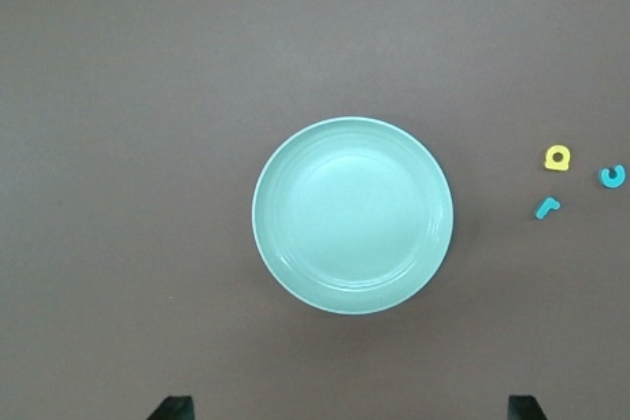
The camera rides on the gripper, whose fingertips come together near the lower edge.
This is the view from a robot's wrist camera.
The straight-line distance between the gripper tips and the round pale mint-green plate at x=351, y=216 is 383 millimetres.
